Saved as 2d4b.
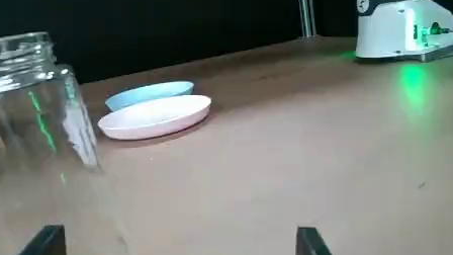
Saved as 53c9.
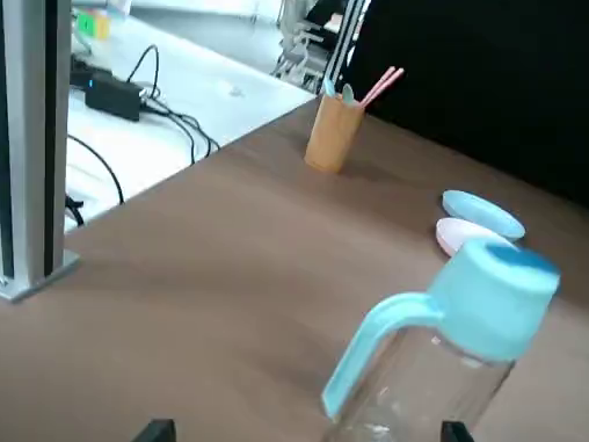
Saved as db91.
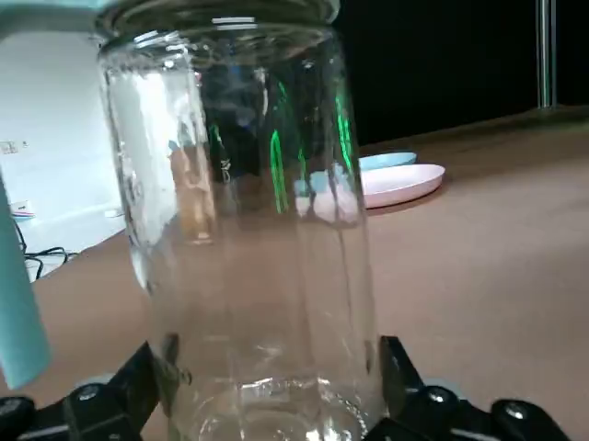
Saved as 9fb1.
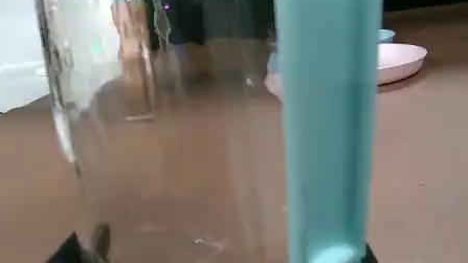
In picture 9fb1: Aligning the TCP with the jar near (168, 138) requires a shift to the left.
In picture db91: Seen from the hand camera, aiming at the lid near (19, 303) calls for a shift up.
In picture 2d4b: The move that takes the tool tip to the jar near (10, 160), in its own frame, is 6.8 centimeters to the left, 2.9 centimeters up and 0.0 centimeters back.
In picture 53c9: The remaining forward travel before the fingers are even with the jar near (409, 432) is 13.7 centimeters.
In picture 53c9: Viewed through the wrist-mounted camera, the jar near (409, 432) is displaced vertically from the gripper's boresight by 6.8 centimeters down.
